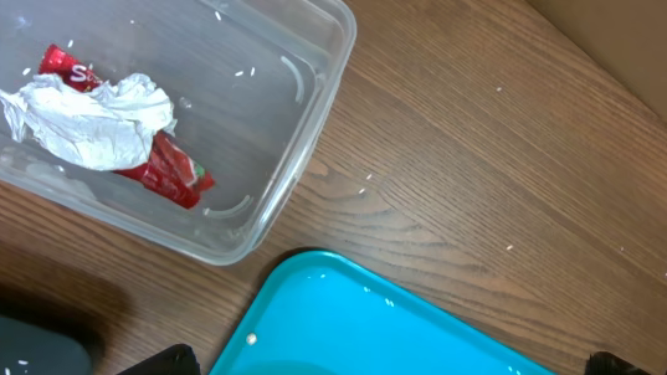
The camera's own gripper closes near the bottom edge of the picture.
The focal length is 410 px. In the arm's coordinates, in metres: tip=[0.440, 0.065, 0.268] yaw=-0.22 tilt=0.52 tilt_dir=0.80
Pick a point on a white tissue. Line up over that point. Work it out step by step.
White tissue: pixel (97, 126)
Spot straight below the gripper: (303, 257)
Gap right in the picture ≈ -0.138 m
Gap up in the picture ≈ 0.094 m
Picture right, in the arm's axes = (cos(yaw), sin(yaw)) = (cos(-0.22), sin(-0.22)) = (0.976, -0.218)
Picture up, in the arm's axes = (-sin(yaw), cos(yaw)) = (0.218, 0.976)
Move = gap right * picture right + gap up * picture up = -0.138 * (0.976, -0.218) + 0.094 * (0.218, 0.976) = (-0.114, 0.122) m
New position = tip + move = (0.440, 0.065) + (-0.114, 0.122) = (0.326, 0.187) m
Length of the move = sqrt((-0.114)^2 + 0.122^2) = 0.167 m
Already lined up (within 0.02 m)? 0.167 >= 0.02, so no
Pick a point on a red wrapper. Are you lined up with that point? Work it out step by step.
Red wrapper: pixel (169, 174)
Spot straight below the gripper: (303, 257)
Gap right in the picture ≈ -0.099 m
Gap up in the picture ≈ 0.065 m
Picture right, in the arm's axes = (cos(yaw), sin(yaw)) = (cos(-0.22), sin(-0.22)) = (0.976, -0.218)
Picture up, in the arm's axes = (-sin(yaw), cos(yaw)) = (0.218, 0.976)
Move = gap right * picture right + gap up * picture up = -0.099 * (0.976, -0.218) + 0.065 * (0.218, 0.976) = (-0.082, 0.085) m
New position = tip + move = (0.440, 0.065) + (-0.082, 0.085) = (0.358, 0.150) m
Length of the move = sqrt((-0.082)^2 + 0.085^2) = 0.118 m
Lined up (within 0.02 m)? 0.118 >= 0.02, so no
